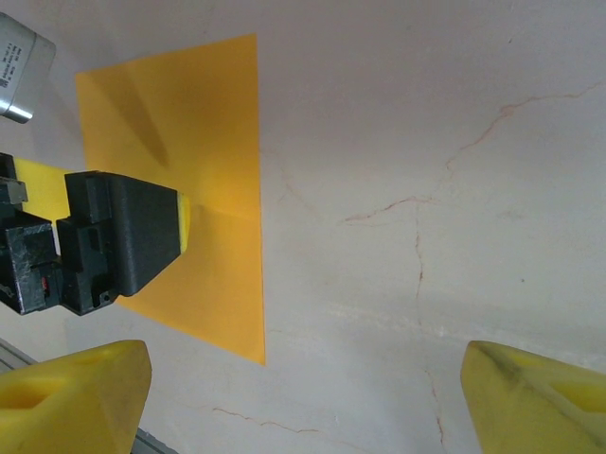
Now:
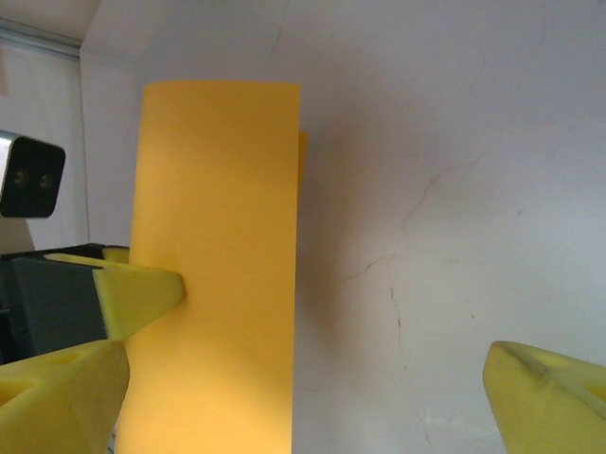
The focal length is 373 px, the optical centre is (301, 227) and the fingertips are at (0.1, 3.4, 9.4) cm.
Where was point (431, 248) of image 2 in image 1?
[484, 196]
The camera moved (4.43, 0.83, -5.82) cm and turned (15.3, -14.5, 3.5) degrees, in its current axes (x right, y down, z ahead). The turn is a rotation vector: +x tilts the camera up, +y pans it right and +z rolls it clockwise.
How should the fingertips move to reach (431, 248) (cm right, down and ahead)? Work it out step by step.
Same point in image 1: (484, 196)
Lens distortion: small
Without the rotation = (484, 196) rotated by (-15.3, 14.5, -3.5) degrees = (625, 284)
Shift in x = 625 - 431 = 194 px
Pixels from centre = 625 - 301 = 324 px
Depth = (focal length * move right - pixels from centre * move ahead) / shift = (373 * 4.43 - 324 * (-5.82)) / 194 = (1652.39 - (-1885.68)) / 194 = 3538.07 / 194 = 18.2 cm
Right of the camera = (x - centre x) * depth / focal length = (431 - 301) * 18.2 / 373 = 6.3 cm
Down from the camera = (y - centre y) * depth / focal length = (248 - 227) * 18.2 / 373 = 1.0 cm
Offset = (right, down, depth) - fingertips = (6.3, 1.0, 18.2) - (0.1, 3.4, 9.4) = (6.2, -2.4, 8.8) cm
Between the fingers? no
